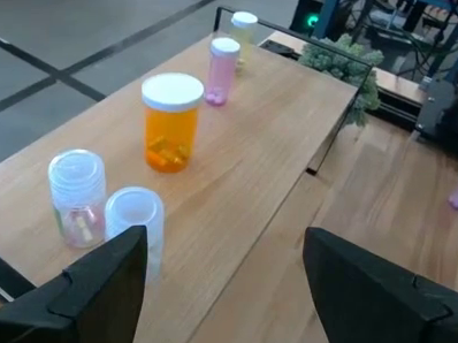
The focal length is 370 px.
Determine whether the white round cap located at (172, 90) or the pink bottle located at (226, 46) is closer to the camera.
The white round cap
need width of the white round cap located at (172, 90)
Approximately 44 mm
